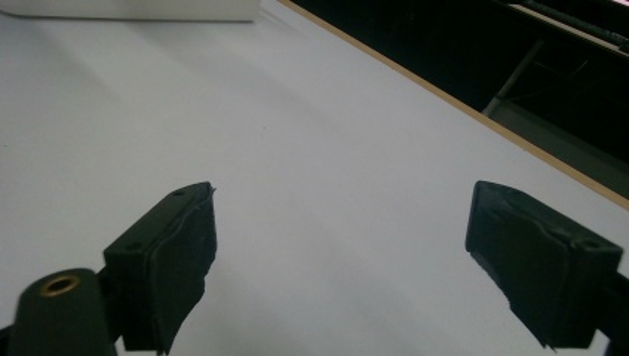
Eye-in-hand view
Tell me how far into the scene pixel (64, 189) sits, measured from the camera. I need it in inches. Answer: ~6.4in.
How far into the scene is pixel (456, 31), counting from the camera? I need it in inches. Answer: ~69.8in.
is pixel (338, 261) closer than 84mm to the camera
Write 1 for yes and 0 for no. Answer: 0
